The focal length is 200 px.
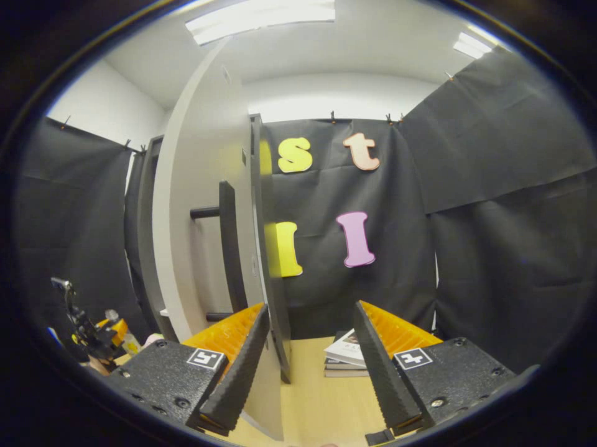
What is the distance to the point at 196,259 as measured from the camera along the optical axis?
0.438 ft

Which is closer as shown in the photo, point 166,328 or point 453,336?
point 166,328

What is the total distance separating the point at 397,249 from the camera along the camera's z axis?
827mm

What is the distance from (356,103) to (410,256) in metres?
1.050

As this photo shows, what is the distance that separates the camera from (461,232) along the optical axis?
61.9cm

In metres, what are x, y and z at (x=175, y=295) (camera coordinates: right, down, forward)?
(-0.076, 0.048, 0.096)

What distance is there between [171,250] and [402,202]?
3.146 feet

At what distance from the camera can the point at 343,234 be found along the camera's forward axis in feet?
2.843

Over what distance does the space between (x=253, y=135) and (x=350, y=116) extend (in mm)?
794

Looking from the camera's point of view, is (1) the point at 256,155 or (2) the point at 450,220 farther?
(2) the point at 450,220

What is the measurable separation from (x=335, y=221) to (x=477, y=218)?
62.6cm

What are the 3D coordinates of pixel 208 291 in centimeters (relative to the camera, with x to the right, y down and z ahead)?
(-7.5, 6.3, 14.3)

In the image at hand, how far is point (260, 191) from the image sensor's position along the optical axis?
43.1 cm

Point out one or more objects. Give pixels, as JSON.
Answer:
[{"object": "light wooden table", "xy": [321, 403]}]

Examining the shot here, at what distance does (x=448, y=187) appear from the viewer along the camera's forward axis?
671 millimetres

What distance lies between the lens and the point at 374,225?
85.9cm

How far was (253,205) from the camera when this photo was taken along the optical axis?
43.4cm
